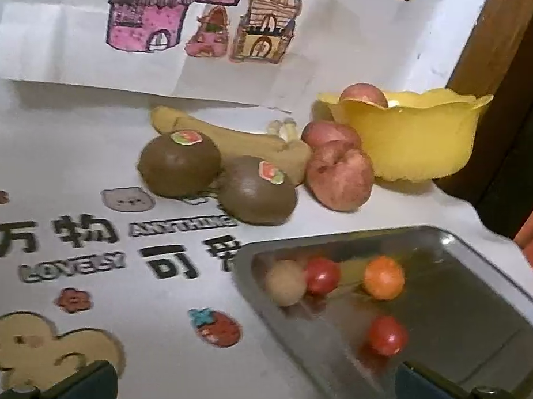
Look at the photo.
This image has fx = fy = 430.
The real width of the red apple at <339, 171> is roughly 61 mm.
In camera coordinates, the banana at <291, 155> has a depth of 390 mm.
